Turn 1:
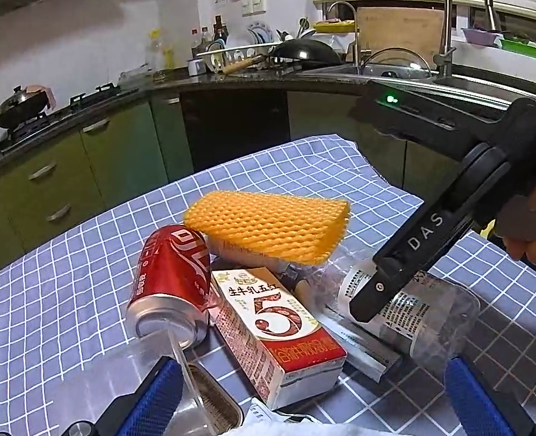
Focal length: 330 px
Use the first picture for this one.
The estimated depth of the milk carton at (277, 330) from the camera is 20.6 cm.
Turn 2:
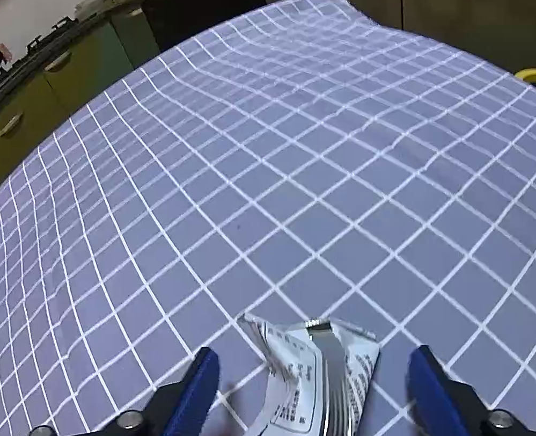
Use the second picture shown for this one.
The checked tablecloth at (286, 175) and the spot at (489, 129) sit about 15.3 cm from each other.
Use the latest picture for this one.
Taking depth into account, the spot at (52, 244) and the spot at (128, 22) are 140.7 cm apart.
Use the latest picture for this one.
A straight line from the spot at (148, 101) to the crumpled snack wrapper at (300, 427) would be 36.7 cm long.
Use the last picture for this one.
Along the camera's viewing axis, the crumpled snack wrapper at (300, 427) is 7.8 cm out.
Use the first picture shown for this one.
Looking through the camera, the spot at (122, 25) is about 175.8 cm away.
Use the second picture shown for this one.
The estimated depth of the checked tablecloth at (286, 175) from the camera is 20.8 cm.
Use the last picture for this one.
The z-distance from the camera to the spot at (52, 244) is 24.1 cm.
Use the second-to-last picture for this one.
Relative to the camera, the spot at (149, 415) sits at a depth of 8.0 cm.
